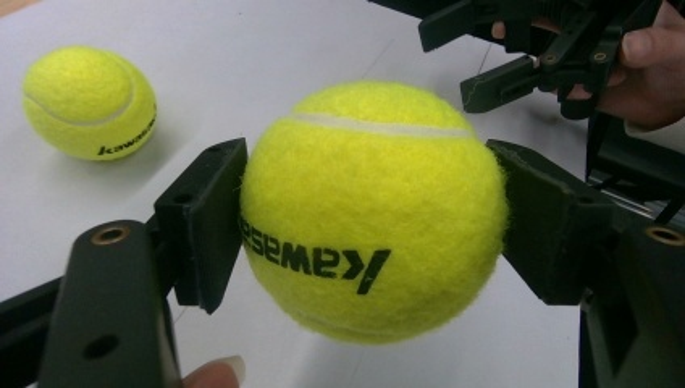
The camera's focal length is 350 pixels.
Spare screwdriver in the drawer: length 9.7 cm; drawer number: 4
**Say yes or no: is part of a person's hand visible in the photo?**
Yes, it is.

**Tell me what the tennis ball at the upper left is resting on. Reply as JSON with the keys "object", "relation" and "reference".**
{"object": "tennis ball at the upper left", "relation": "on", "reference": "white surface"}

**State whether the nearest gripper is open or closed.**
Closed around an object, jaws still apart

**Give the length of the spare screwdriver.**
9.7 cm

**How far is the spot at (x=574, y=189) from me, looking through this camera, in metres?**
0.074

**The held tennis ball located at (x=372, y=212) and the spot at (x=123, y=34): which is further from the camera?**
spot at (x=123, y=34)

